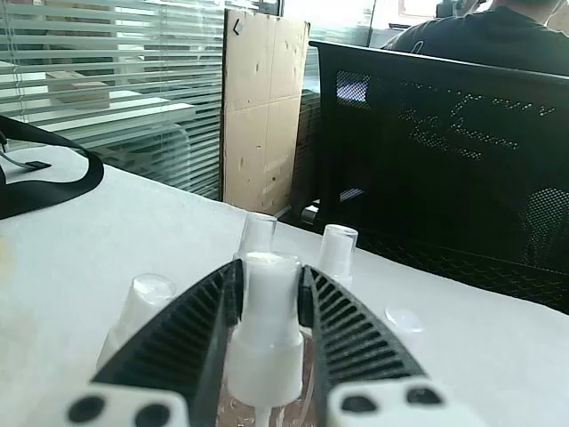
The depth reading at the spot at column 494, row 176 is 54.7 cm.
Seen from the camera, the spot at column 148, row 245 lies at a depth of 45.8 cm.
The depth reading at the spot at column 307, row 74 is 144.3 cm.
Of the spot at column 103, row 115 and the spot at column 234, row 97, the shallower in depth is the spot at column 103, row 115.
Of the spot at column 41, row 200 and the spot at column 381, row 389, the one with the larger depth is the spot at column 41, row 200.
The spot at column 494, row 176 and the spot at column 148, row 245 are 45.5 cm apart.
